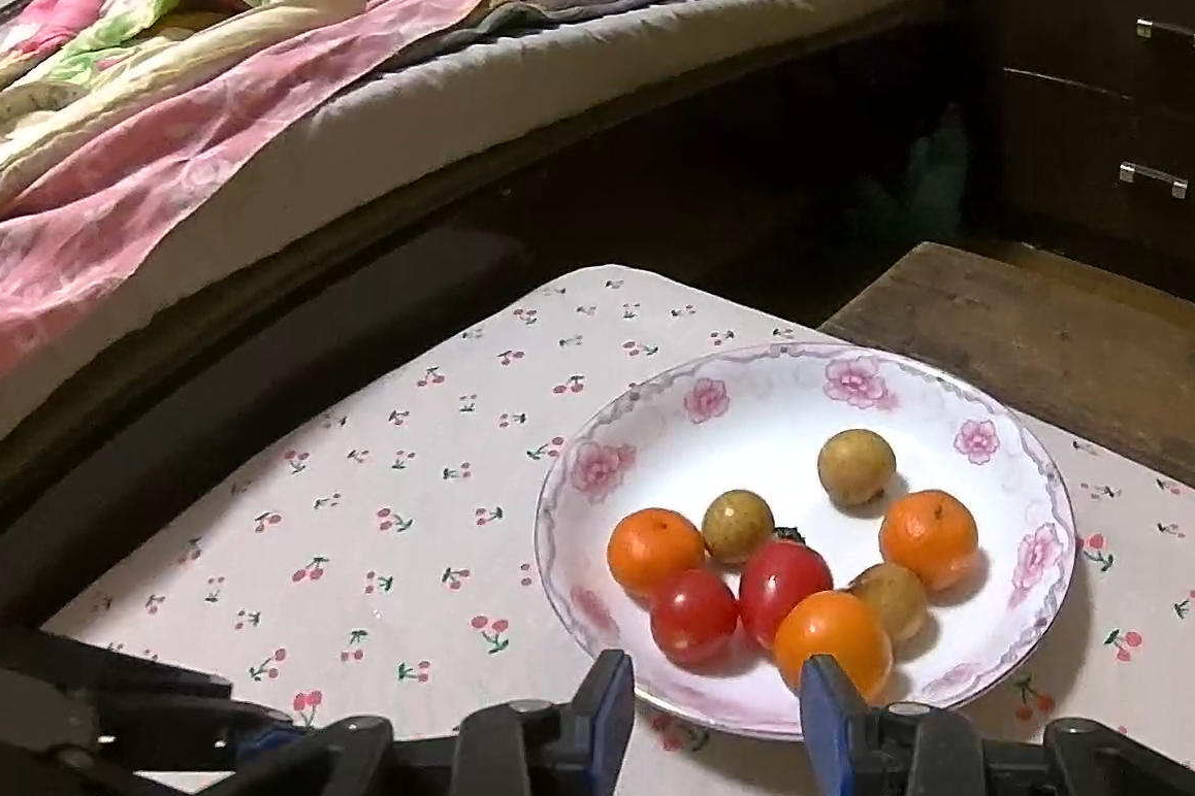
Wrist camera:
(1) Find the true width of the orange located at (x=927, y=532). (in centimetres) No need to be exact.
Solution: about 3cm
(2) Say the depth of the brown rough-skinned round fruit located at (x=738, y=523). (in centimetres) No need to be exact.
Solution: about 26cm
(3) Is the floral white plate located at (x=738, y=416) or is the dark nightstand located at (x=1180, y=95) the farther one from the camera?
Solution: the dark nightstand
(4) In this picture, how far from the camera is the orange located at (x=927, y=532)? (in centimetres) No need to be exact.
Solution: about 24cm
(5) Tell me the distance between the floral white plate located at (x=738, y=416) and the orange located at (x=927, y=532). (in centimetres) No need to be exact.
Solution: about 11cm
